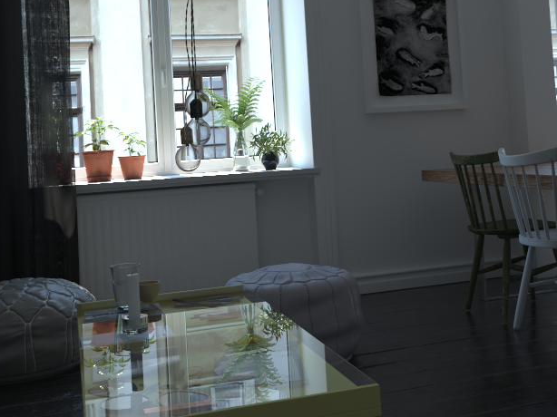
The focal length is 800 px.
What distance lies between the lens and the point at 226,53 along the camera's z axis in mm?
5038

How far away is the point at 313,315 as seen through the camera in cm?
328

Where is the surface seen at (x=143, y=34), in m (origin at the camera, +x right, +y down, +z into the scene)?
(-0.83, -1.07, 4.90)

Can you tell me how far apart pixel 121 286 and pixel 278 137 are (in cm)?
219

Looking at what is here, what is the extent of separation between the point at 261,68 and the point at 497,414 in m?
3.01

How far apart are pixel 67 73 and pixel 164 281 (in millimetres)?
1258

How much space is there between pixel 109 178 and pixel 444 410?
2554 millimetres

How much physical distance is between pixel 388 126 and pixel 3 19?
2.26 meters

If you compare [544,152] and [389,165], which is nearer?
[544,152]

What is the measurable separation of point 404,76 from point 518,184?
1.40 metres

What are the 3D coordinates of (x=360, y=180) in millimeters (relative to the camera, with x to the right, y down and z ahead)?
(494, -167, 4804)

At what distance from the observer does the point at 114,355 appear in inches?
343

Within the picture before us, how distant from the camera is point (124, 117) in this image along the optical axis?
4.91 m

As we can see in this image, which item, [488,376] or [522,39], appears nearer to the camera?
[488,376]

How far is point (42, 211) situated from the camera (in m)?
4.25

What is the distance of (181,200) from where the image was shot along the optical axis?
15.0 feet

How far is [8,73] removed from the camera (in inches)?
163

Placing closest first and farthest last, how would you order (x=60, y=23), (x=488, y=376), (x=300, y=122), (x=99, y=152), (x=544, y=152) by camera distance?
(x=488, y=376)
(x=544, y=152)
(x=60, y=23)
(x=99, y=152)
(x=300, y=122)

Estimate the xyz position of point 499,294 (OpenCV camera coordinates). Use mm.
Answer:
(1234, 475, 4494)

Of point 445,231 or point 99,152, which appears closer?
point 99,152

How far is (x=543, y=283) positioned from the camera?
3.73 metres

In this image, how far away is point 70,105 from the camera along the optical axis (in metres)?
4.25

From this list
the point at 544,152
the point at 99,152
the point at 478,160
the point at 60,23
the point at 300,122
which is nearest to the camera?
the point at 544,152
